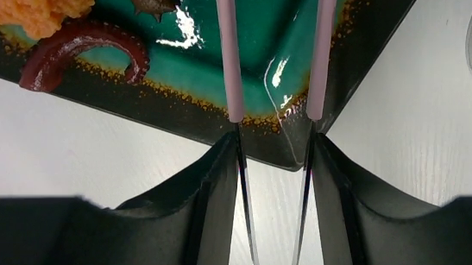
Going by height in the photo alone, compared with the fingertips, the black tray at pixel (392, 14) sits higher.
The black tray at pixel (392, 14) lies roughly 3.1 inches from the fingertips.
